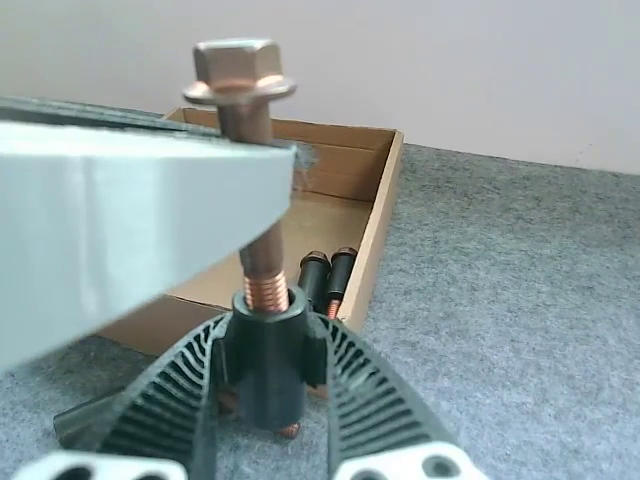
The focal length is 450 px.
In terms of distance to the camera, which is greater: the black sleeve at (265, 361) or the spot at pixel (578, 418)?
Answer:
spot at pixel (578, 418)
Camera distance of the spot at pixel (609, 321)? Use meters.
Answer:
0.272
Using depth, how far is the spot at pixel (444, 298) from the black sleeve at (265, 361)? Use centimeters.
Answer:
20.3
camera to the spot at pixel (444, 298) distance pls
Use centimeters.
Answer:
29.2
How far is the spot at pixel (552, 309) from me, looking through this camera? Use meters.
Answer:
0.281
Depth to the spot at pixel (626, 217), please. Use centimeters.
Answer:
34.7
